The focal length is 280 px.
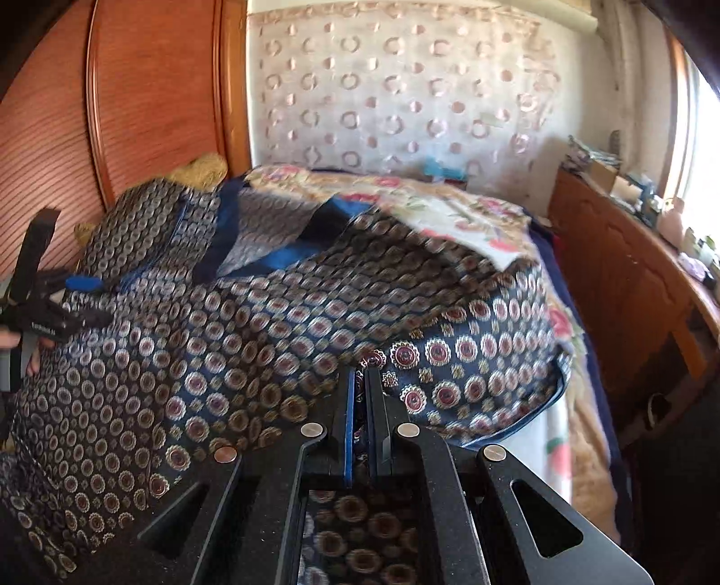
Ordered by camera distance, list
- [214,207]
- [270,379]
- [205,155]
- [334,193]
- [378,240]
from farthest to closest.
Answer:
[334,193], [205,155], [214,207], [378,240], [270,379]

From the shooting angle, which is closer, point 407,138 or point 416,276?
point 416,276

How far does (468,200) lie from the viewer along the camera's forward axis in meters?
1.057

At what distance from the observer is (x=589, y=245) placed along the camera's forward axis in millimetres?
1045

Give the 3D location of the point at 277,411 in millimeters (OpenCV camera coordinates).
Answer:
(-40, 51, 126)

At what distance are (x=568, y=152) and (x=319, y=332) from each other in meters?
2.073

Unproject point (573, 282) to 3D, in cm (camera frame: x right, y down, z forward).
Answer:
(116.0, -13.5, 118.4)

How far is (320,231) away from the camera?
0.257m

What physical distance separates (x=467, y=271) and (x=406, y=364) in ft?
0.334

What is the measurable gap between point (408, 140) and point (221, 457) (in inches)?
76.73

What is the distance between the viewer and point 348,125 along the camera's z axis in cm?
161.8

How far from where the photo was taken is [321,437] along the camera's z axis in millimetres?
72

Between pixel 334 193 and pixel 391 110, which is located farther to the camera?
pixel 391 110

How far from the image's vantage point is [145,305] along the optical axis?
184 mm

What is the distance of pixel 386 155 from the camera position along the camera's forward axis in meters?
1.696

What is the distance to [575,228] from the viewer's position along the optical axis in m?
1.191

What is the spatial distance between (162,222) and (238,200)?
0.101 m

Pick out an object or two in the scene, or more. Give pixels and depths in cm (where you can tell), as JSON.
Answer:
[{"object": "patterned curtain", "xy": [396, 99], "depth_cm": 142.7}, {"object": "wooden cabinet", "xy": [630, 279]}, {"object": "shirt", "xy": [450, 356], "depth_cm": 13.5}, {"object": "floral bedsheet", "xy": [450, 212], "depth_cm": 94.5}, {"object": "wooden slatted panel", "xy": [45, 158]}]
